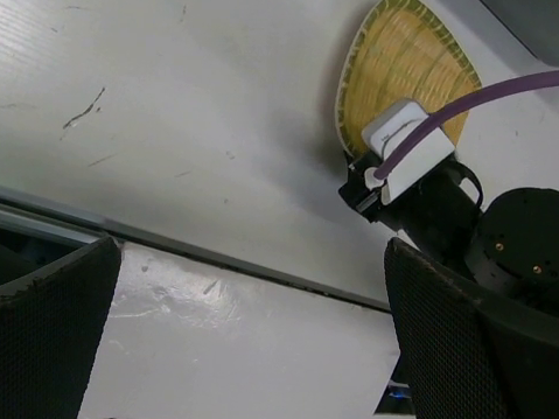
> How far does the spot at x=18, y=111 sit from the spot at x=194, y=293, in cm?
20.0 centimetres
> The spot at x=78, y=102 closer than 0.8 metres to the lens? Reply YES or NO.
YES
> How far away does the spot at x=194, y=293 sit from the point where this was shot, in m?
0.399 metres
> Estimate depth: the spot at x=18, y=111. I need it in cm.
29.1 centimetres
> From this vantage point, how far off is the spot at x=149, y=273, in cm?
37.0 centimetres
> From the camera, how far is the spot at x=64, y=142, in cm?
31.3 centimetres
